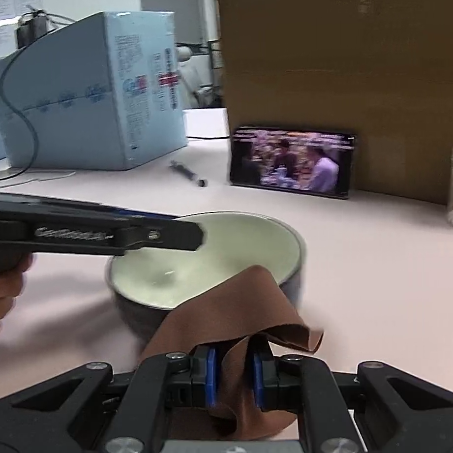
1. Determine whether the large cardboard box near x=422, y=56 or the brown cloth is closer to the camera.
brown cloth
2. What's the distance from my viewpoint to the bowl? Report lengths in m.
0.229
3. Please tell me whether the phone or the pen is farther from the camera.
pen
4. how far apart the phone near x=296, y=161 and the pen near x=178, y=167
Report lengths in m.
0.210
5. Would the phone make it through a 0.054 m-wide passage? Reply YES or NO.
NO
